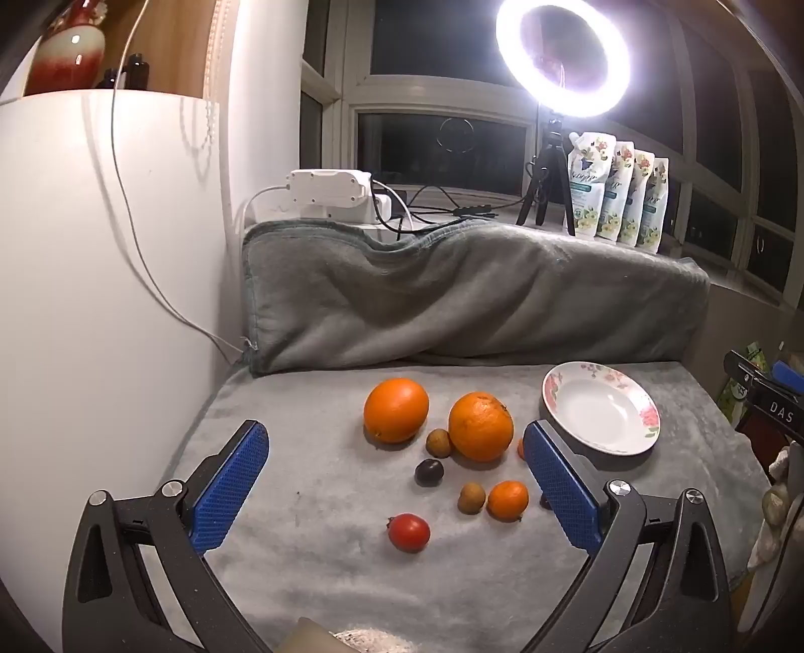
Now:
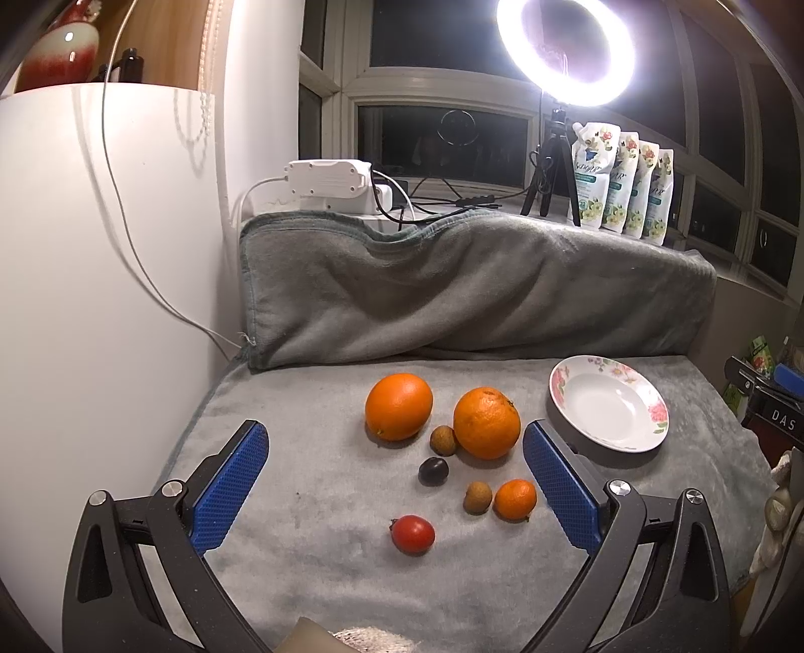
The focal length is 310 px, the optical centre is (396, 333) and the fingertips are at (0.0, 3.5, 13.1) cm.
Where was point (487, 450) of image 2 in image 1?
[481, 452]
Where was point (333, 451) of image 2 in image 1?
[332, 453]
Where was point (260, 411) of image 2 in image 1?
[260, 414]
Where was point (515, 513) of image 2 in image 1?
[507, 513]
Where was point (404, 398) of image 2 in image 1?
[401, 402]
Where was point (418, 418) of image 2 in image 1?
[414, 421]
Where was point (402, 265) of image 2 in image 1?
[400, 274]
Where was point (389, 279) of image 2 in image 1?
[387, 287]
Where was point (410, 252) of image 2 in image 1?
[408, 261]
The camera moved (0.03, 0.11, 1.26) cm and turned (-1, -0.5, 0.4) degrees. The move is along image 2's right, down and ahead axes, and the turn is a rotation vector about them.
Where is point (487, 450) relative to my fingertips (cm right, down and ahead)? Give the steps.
In image 1: (481, 452)
Lens distortion: small
Corrected for the turn = (481, 452) rotated by (1, 0.5, -0.4) degrees = (484, 446)
Parallax in y = 446 − 450 = -4 px, too small to triangulate
Depth by eye ≈ 26.1 cm
Right of the camera ≈ 8.4 cm
Down from the camera ≈ 10.7 cm
Offset = (right, down, depth) − fingertips = (8.4, 10.7, 26.1) − (0.0, 3.5, 13.1) = (8.4, 7.2, 13.0) cm
Between the fingers? no
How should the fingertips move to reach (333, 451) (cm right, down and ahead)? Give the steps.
In image 1: (332, 453)
Lens distortion: small
Corrected for the turn = (332, 453) rotated by (1, 0.5, -0.4) degrees = (336, 447)
Parallax in y = 447 − 451 = -4 px, too small to triangulate
Depth by eye ≈ 29.2 cm
Right of the camera ≈ -6.3 cm
Down from the camera ≈ 11.9 cm
Offset = (right, down, depth) − fingertips = (-6.3, 11.9, 29.2) − (0.0, 3.5, 13.1) = (-6.3, 8.4, 16.1) cm
Between the fingers? no
